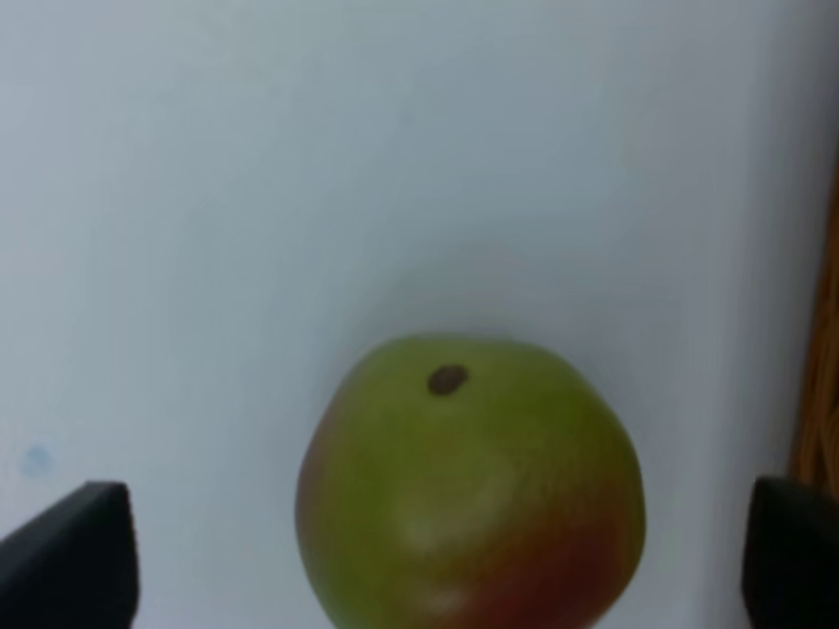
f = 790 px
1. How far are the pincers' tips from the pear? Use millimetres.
~21 millimeters
